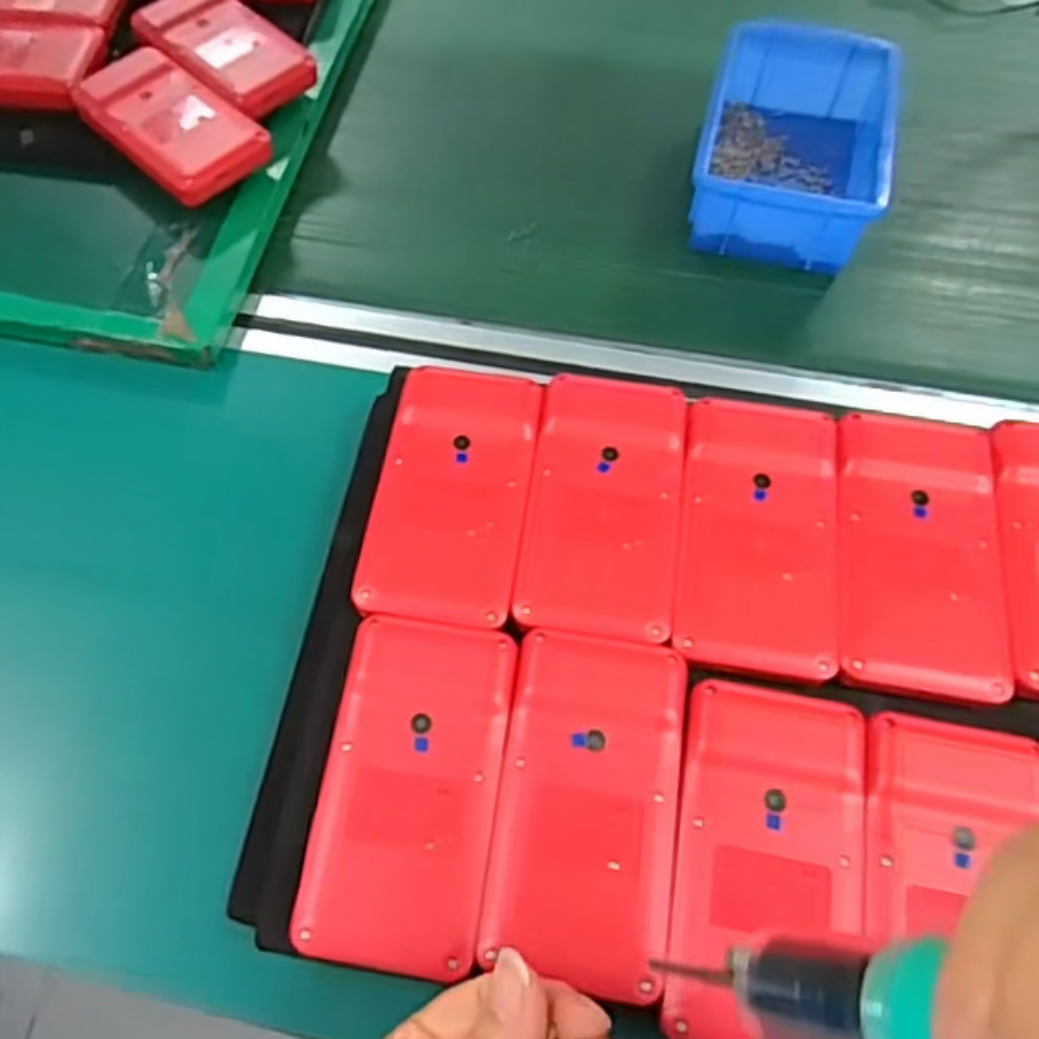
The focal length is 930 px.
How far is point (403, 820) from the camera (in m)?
0.329
